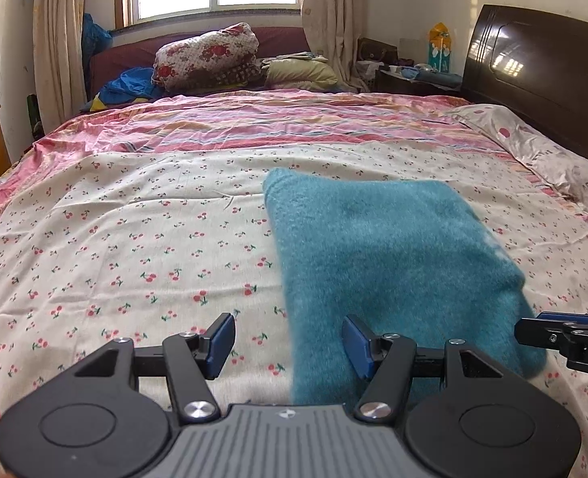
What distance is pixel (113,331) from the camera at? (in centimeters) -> 22.3 cm.
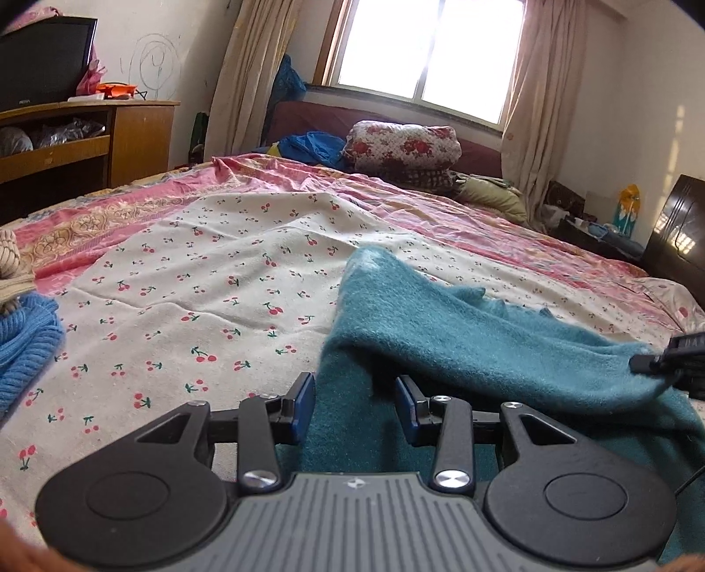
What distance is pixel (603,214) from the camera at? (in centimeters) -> 173.8 cm.
